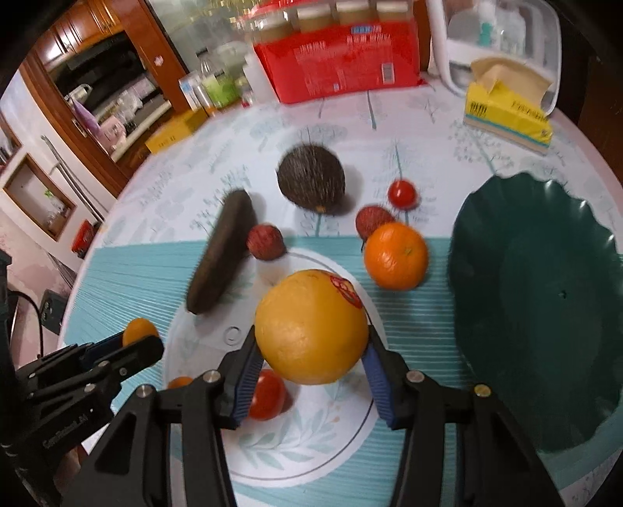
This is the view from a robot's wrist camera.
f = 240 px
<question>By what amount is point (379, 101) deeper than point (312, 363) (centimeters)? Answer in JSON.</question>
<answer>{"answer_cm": 23.1}</answer>
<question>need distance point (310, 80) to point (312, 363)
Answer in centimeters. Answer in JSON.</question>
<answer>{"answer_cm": 44.2}</answer>
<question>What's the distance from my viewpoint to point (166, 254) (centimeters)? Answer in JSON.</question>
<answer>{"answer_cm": 26.3}</answer>
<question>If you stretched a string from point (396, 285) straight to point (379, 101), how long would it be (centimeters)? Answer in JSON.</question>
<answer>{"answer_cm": 34.0}</answer>
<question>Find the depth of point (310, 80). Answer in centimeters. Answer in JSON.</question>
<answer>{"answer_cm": 32.7}</answer>
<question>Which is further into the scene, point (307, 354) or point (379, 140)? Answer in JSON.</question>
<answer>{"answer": "point (379, 140)"}</answer>
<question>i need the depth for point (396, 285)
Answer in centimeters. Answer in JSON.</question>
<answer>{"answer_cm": 14.8}</answer>
